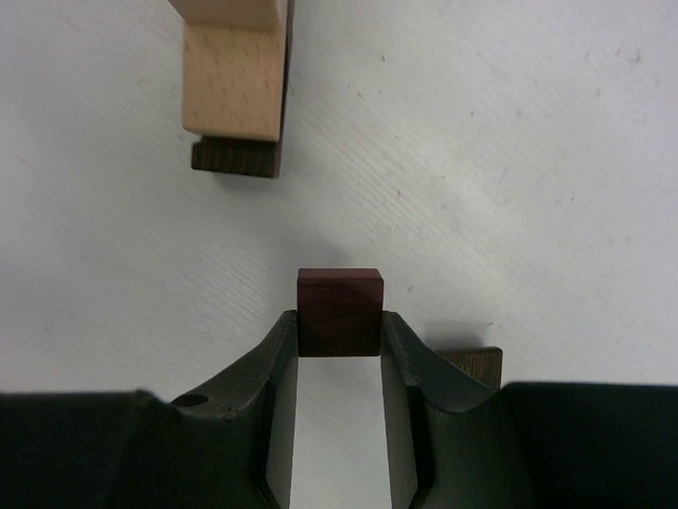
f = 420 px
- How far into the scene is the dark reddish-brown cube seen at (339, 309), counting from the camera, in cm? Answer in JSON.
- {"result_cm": 14.5}
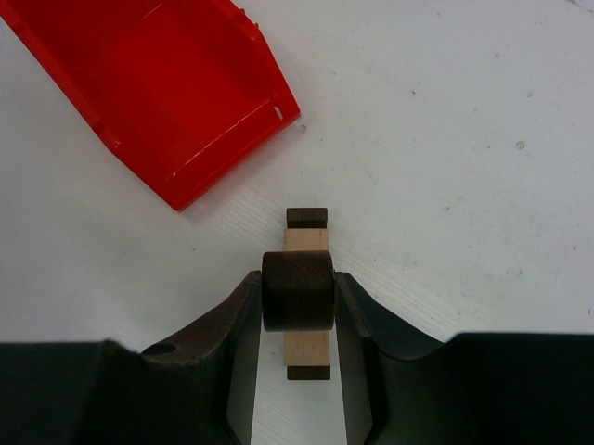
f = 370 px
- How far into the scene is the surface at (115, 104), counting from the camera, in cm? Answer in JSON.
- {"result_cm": 29.0}
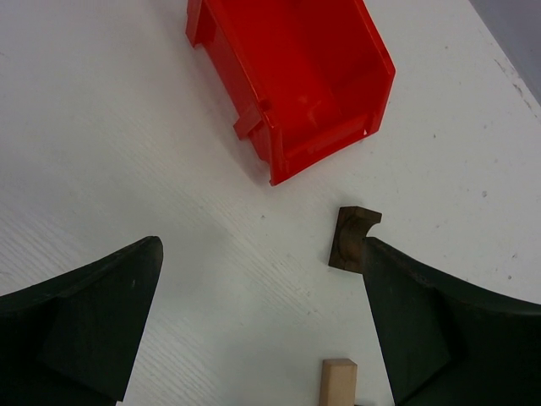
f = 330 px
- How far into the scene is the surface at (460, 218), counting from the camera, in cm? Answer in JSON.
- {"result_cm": 38.1}
